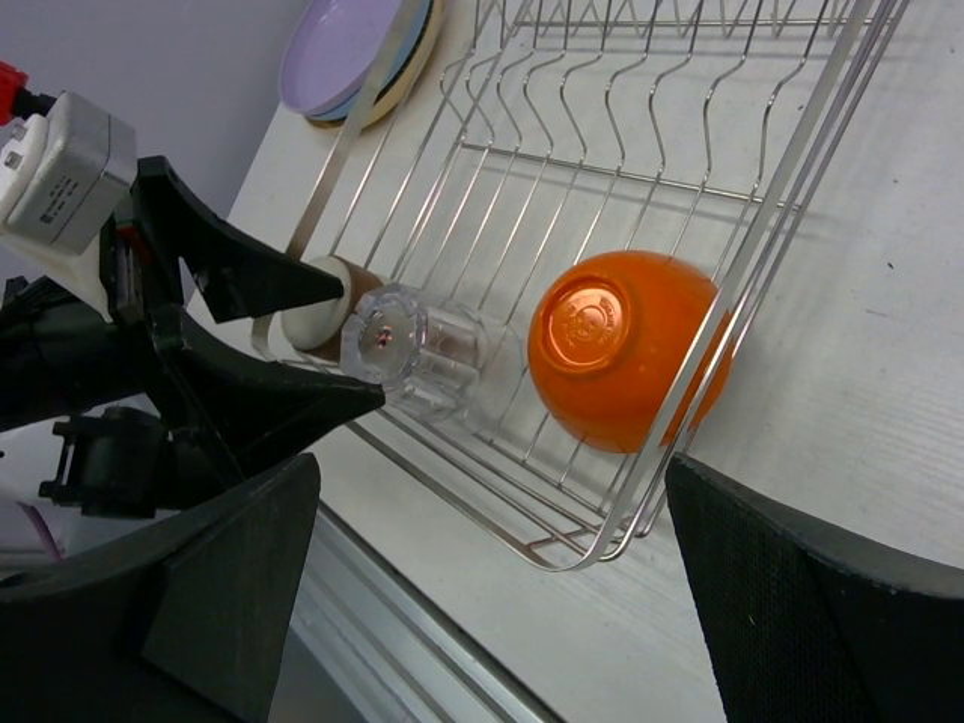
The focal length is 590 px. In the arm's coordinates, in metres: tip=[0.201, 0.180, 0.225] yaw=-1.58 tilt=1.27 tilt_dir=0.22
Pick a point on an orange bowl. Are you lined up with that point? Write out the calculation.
Orange bowl: pixel (613, 327)
Where the gripper would land if lowered vertically: (726, 506)
Offset right in the image ≈ -0.022 m
Offset up in the image ≈ 0.080 m
Image right, in the arm's axes = (cos(yaw), sin(yaw)) = (cos(-1.58), sin(-1.58)) = (-0.009, -1.000)
Image up, in the arm's axes = (-sin(yaw), cos(yaw)) = (1.000, -0.009)
Move = offset right × image right + offset up × image up = -0.022 × (-0.009, -1.000) + 0.080 × (1.000, -0.009) = (0.080, 0.021) m
New position = tip + move = (0.201, 0.180) + (0.080, 0.021) = (0.281, 0.201) m
Length of the move = √(0.080² + 0.021²) = 0.083 m
Lined up (within 0.02 m)? 0.083 ≥ 0.02, so no
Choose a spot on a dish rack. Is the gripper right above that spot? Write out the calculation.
Dish rack: pixel (671, 127)
Where the gripper would land if lowered vertically: (726, 506)
Offset right in the image ≈ -0.005 m
Offset up in the image ≈ 0.244 m
Image right, in the arm's axes = (cos(yaw), sin(yaw)) = (cos(-1.58), sin(-1.58)) = (-0.009, -1.000)
Image up, in the arm's axes = (-sin(yaw), cos(yaw)) = (1.000, -0.009)
Move = offset right × image right + offset up × image up = -0.005 × (-0.009, -1.000) + 0.244 × (1.000, -0.009) = (0.244, 0.003) m
New position = tip + move = (0.201, 0.180) + (0.244, 0.003) = (0.445, 0.183) m
Length of the move = √(0.244² + 0.003²) = 0.244 m
Lined up (within 0.02 m)? 0.244 ≥ 0.02, so no
